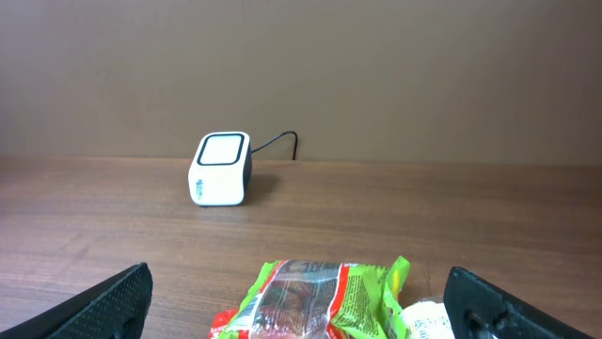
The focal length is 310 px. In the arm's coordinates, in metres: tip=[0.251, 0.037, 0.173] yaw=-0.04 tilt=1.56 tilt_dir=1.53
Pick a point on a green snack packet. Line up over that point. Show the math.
Green snack packet: pixel (312, 299)
Where the gripper would land: below the picture
Offset right in the picture ≈ 0.005 m
Offset up in the picture ≈ 0.112 m
Picture right, in the arm's axes = (cos(yaw), sin(yaw)) = (cos(-0.04), sin(-0.04)) = (0.999, -0.040)
Picture up, in the arm's axes = (-sin(yaw), cos(yaw)) = (0.040, 0.999)
Move = offset right × picture right + offset up × picture up = 0.005 × (0.999, -0.040) + 0.112 × (0.040, 0.999) = (0.009, 0.112) m
Goal = tip + move = (0.251, 0.037) + (0.009, 0.112) = (0.260, 0.149) m
Distance to move = √(0.009² + 0.112²) = 0.112 m
Lined up before moving (within 0.02 m)? 0.112 ≥ 0.02, so no
